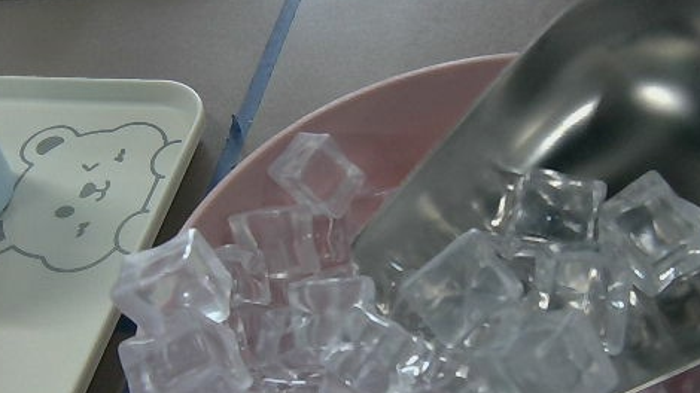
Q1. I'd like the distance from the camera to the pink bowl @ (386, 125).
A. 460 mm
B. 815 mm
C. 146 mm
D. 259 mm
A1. D

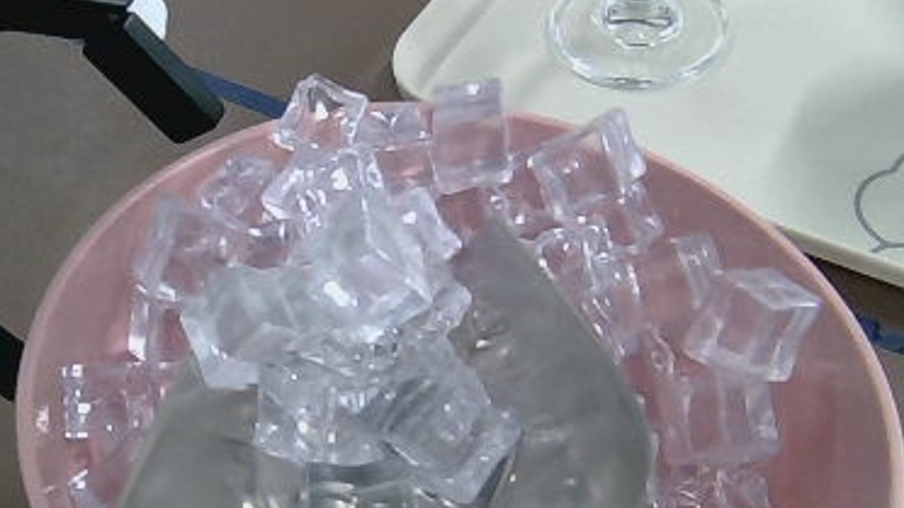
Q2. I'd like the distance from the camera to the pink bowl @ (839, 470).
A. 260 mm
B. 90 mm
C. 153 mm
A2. A

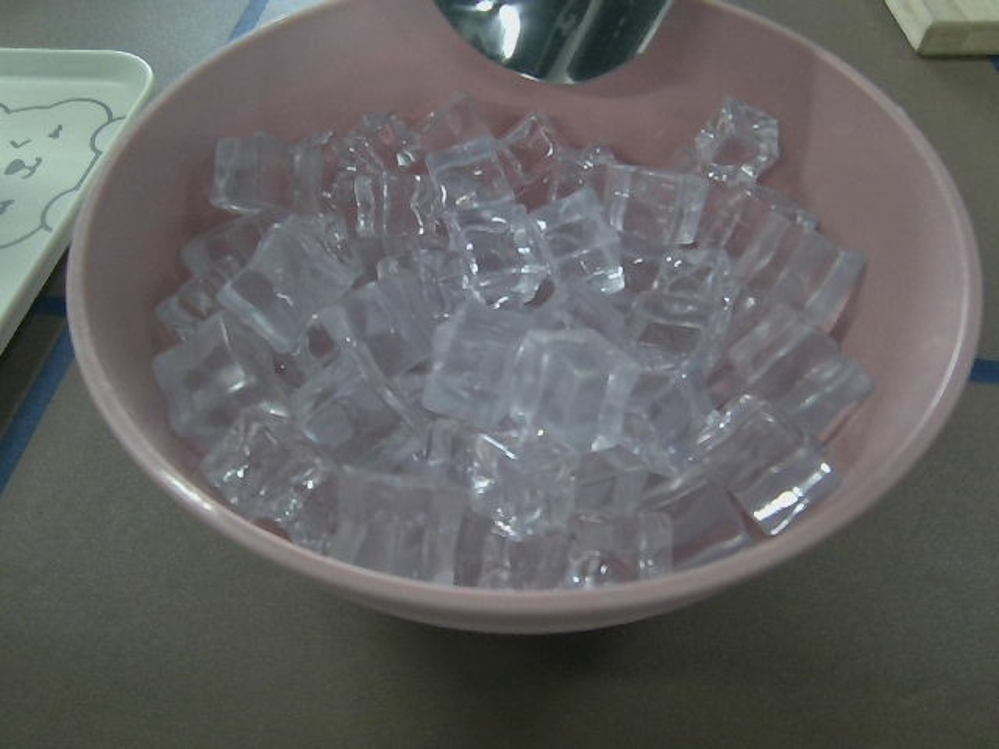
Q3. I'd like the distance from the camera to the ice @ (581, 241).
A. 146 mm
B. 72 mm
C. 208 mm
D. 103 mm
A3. C

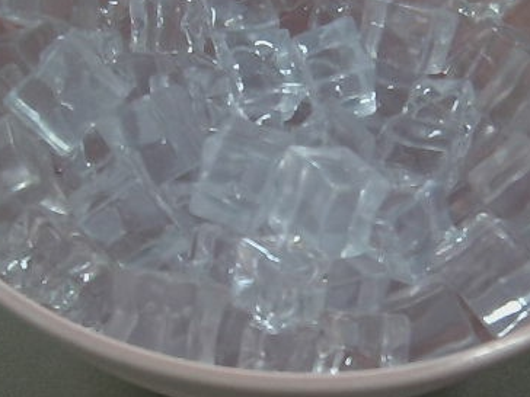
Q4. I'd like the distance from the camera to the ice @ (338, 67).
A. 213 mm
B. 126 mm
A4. A

